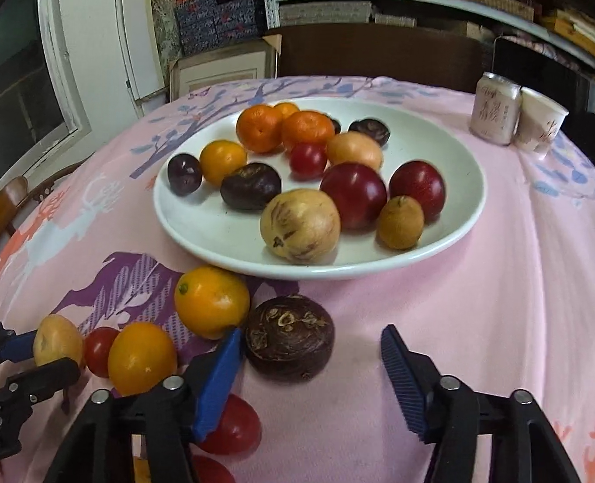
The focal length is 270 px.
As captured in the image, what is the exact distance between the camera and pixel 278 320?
4.37 inches

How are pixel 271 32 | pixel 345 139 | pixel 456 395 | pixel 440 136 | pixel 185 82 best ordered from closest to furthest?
pixel 456 395, pixel 345 139, pixel 440 136, pixel 271 32, pixel 185 82

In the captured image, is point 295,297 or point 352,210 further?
point 352,210

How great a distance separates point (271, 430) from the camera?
0.096m

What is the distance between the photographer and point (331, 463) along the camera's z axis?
3.25 inches

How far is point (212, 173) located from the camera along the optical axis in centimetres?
19.3

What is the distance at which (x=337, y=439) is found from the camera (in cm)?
9.0

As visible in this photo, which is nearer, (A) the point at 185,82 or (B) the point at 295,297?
(B) the point at 295,297

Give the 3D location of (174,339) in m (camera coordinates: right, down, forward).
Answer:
(-0.070, 0.053, 0.132)

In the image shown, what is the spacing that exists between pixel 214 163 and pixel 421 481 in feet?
0.749

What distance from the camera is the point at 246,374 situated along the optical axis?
116mm

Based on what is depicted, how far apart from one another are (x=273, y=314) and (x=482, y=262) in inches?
5.24

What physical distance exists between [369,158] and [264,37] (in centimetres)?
111.1

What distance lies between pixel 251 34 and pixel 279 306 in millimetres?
1377

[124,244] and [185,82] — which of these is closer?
[124,244]

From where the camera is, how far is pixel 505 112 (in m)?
0.228

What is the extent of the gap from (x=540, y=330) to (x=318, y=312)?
13.2 cm

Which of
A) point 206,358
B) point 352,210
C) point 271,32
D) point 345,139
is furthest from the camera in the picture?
point 271,32

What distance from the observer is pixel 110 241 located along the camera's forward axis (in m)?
0.200

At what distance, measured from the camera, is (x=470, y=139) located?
269 millimetres

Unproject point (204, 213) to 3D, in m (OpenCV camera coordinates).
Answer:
(-0.067, -0.021, 0.186)

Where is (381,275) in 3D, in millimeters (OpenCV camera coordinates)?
(47, 19, 146)

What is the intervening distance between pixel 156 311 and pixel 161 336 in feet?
0.137
